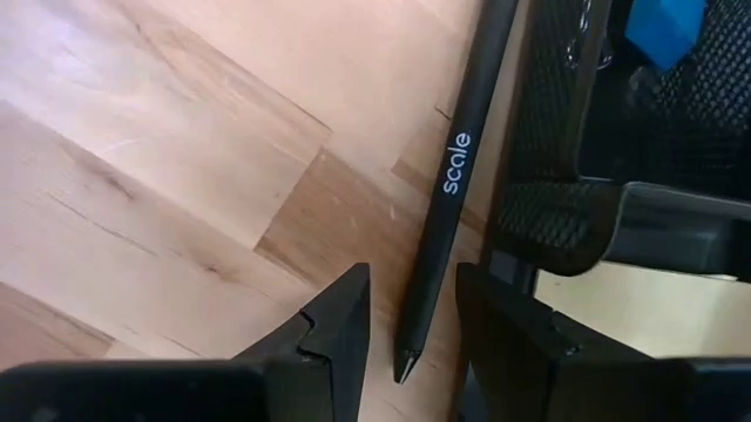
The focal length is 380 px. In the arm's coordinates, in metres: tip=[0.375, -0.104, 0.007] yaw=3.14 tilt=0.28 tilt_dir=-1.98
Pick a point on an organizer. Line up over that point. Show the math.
Organizer: pixel (563, 140)
Spot straight below the gripper: (410, 265)
Error right in the image ≈ 0.035 m
Error up in the image ≈ 0.038 m
Image right, in the arm's axes = (cos(yaw), sin(yaw)) = (cos(3.14), sin(3.14)) = (-1.000, 0.002)
Image up, in the arm's axes = (-sin(yaw), cos(yaw)) = (-0.002, -1.000)
Move = error right × image right + error up × image up = 0.035 × (-1.000, 0.002) + 0.038 × (-0.002, -1.000) = (-0.035, -0.038) m
Target = tip + move = (0.375, -0.104) + (-0.035, -0.038) = (0.340, -0.142) m
Distance to move = √((-0.035)² + (-0.038)²) = 0.052 m
Lined up before the move (within 0.02 m)? 0.052 ≥ 0.02, so no
